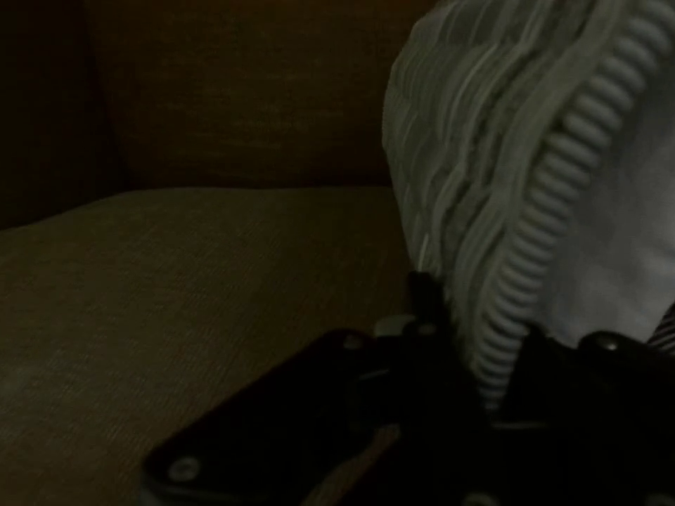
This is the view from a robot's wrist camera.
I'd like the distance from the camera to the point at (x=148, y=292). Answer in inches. Around 14.1 in.
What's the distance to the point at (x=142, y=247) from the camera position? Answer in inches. The depth is 16.0 in.
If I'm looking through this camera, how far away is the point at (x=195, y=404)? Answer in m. 0.287 m or so.
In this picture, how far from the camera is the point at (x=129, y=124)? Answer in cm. Roughly 57.8 cm from the viewpoint.
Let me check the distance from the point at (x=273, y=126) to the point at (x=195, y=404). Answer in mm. About 304 mm.
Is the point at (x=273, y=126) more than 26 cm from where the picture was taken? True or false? True
